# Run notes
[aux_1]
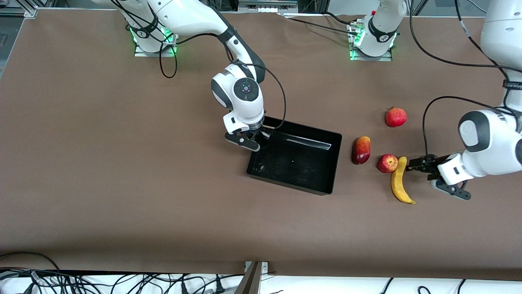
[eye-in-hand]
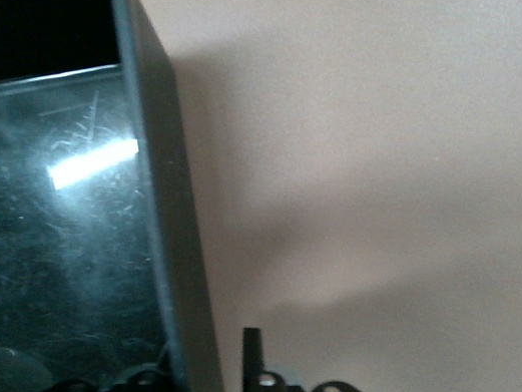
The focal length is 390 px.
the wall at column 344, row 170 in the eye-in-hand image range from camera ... 0.199 m
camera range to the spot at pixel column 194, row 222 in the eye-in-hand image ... 0.189 m
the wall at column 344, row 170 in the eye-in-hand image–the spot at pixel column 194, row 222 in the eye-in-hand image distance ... 0.080 m
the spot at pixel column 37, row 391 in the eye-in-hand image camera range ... 0.205 m
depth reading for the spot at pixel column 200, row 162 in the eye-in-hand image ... 0.203 m
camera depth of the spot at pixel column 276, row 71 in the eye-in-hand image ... 0.200 m
